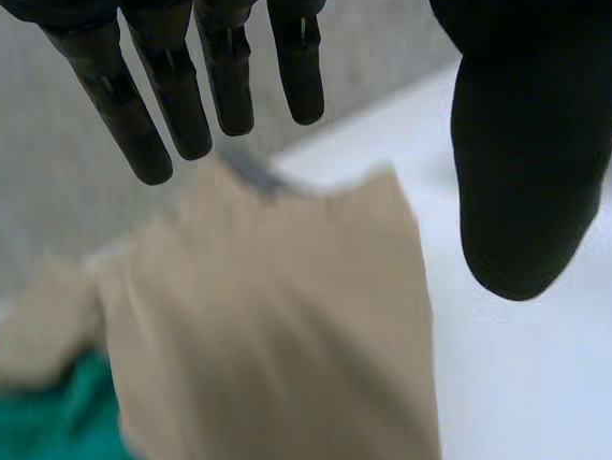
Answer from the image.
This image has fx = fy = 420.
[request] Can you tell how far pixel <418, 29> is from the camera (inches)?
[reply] It's about 32.8 inches away.
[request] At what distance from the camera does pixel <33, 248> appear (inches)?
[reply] It's about 26.0 inches away.
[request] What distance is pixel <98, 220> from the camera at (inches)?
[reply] The camera is 27.0 inches from pixel <98, 220>.
